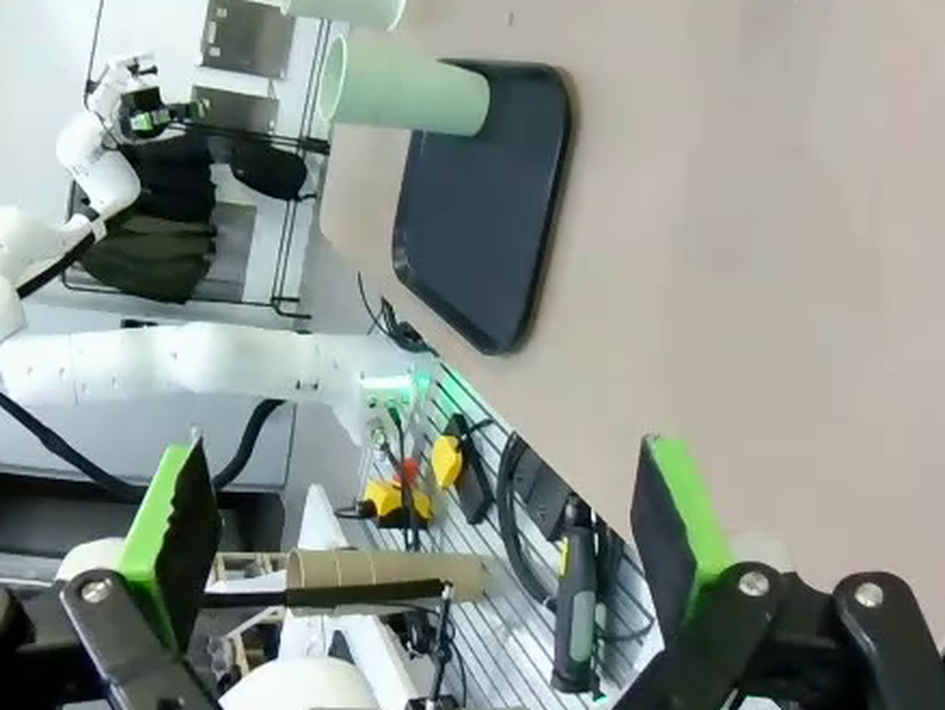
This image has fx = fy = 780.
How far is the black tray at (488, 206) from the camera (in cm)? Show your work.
Real size: about 26.7 cm
Edge pixels: (453, 328), (506, 64)
Size in pixels = sqrt((506 - 453)^2 + (328 - 64)^2) = 269 px
Distance = focal length * real size / size in pixels = 780 * 26.7 / 269 = 77.4 cm
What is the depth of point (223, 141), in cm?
437.6
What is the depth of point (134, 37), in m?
4.25
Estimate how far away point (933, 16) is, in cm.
31.8
